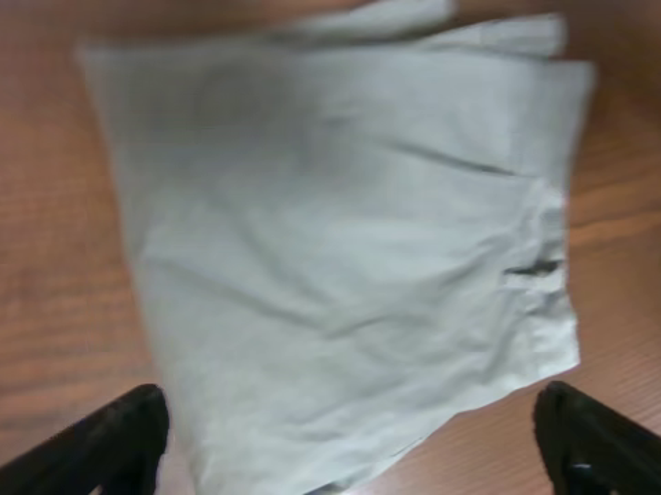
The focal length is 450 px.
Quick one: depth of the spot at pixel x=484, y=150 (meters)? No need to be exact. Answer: About 0.32m from the camera.
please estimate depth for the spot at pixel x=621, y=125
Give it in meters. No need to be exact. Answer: Somewhere near 0.36m.
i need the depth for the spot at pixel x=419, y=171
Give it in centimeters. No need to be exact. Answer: I'd say 31cm.
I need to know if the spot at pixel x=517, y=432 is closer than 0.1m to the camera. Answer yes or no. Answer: no
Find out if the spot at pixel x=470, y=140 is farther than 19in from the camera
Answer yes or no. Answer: no
